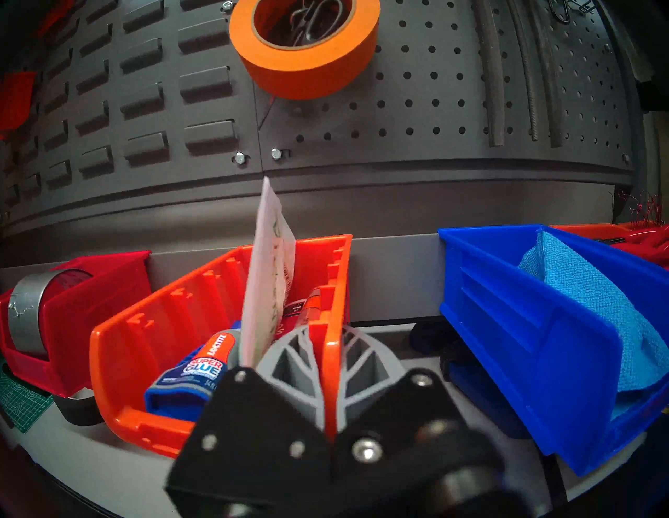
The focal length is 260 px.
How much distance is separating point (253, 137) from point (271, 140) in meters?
0.017

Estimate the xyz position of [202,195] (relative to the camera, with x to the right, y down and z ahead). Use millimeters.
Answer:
(-131, -64, 252)

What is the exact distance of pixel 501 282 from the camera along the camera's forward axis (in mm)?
138

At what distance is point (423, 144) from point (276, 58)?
147 millimetres

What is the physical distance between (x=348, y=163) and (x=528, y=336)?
0.195m

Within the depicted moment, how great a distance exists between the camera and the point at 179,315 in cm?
13.9

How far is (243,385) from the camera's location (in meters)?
0.071

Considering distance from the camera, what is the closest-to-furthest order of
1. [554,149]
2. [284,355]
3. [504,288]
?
[284,355] < [504,288] < [554,149]

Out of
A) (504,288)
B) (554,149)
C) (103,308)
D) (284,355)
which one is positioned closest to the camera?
(284,355)

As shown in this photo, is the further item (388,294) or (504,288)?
(388,294)

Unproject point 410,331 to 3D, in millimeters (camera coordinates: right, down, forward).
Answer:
(106, 98, 328)

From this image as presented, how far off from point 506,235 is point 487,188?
0.110m

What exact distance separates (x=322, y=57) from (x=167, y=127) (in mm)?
172

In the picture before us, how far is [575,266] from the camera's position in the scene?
14.5 cm

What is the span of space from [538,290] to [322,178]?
0.195 m

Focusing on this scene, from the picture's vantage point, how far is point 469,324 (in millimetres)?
183

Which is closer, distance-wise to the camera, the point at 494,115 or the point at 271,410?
the point at 271,410

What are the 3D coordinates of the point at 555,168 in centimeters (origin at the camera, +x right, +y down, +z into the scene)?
(24.2, -9.5, 23.2)

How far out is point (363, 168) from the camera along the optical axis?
23.9cm

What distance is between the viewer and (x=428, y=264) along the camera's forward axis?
0.748ft

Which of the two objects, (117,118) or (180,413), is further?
(117,118)

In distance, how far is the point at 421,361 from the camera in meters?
0.289

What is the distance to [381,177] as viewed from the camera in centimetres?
24.1
